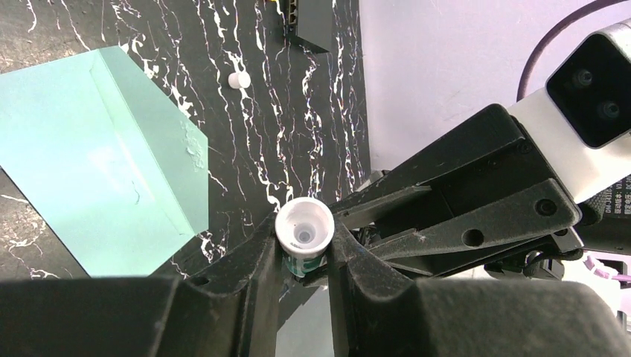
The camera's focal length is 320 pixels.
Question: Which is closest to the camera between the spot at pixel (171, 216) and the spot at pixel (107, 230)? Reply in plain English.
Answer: The spot at pixel (107, 230), I think.

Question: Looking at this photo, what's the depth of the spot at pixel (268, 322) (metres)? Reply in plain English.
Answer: The spot at pixel (268, 322) sits about 0.097 m away.

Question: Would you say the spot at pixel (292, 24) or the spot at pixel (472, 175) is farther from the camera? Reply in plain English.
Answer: The spot at pixel (292, 24), by depth.

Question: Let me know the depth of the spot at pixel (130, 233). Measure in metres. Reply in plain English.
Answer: Around 0.325 m.

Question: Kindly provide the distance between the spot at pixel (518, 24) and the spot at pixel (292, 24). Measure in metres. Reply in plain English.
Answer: Roughly 0.431 m.

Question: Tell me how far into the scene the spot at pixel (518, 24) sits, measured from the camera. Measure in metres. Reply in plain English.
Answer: The depth is 0.591 m.

